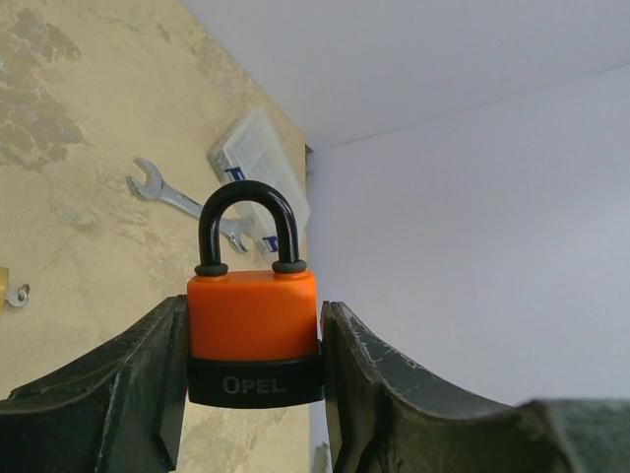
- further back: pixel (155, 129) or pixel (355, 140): Pixel (355, 140).
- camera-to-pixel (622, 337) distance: 24 in.
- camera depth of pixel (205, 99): 23 in.
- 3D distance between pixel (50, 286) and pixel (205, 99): 14 in.
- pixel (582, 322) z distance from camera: 25 in.
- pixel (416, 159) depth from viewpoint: 33 in.
